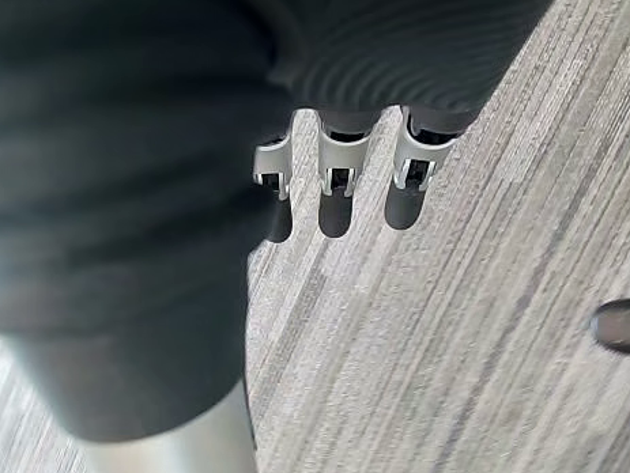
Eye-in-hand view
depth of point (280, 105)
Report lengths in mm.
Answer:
67 mm
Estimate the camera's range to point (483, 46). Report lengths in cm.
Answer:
8.1 cm
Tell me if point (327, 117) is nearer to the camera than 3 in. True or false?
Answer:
false
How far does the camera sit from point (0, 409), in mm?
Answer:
957 mm
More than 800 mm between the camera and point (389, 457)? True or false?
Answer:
false
